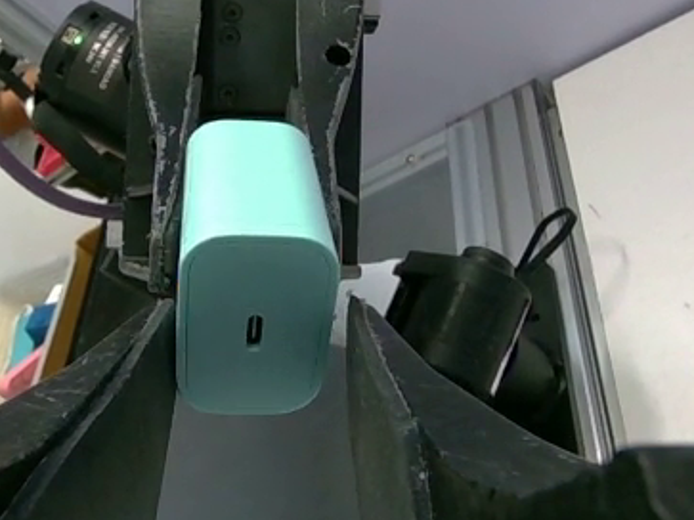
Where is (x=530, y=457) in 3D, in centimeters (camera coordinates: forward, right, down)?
(7.6, 1.8, 1.9)

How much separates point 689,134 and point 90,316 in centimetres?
71.9

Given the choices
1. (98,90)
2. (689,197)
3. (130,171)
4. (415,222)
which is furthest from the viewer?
(415,222)

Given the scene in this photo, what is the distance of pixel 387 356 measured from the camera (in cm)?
11.2

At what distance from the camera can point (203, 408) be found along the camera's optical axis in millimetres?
141

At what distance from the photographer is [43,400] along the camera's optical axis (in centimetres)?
9.2

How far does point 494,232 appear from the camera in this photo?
2.065 feet

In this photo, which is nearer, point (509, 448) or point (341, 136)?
point (509, 448)

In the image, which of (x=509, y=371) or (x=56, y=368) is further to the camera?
(x=56, y=368)

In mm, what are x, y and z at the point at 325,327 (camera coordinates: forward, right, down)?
(133, -4, 12)

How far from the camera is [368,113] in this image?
0.721m

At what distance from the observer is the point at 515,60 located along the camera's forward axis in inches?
26.23

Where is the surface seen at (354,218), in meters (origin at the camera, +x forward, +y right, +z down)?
(0.231, 0.002, -0.013)

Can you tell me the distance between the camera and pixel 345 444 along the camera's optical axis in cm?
61.3

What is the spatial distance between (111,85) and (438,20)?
405 mm

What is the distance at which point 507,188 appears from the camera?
0.644m

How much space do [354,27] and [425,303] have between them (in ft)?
0.806

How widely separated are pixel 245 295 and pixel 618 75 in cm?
57.9

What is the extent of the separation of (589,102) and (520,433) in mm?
596

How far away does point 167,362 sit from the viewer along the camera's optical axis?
0.135 meters

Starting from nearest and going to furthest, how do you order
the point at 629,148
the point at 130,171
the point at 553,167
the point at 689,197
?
the point at 130,171 → the point at 689,197 → the point at 629,148 → the point at 553,167

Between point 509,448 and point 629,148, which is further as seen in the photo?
point 629,148

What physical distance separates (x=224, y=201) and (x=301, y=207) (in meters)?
0.013
